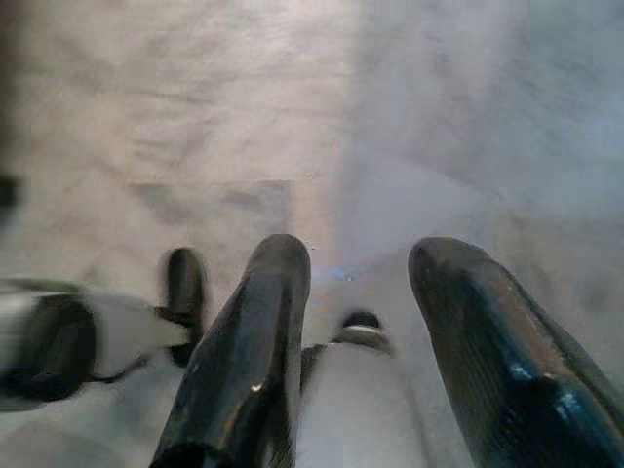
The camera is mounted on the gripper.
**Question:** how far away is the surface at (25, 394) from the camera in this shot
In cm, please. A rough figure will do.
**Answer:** I'd say 30 centimetres.

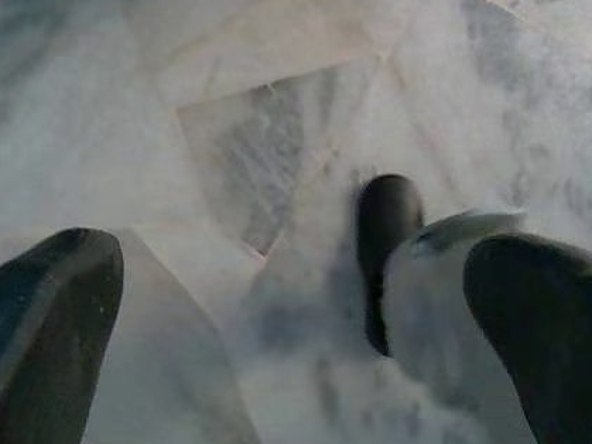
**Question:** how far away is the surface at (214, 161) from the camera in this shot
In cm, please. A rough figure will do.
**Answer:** I'd say 63 centimetres.

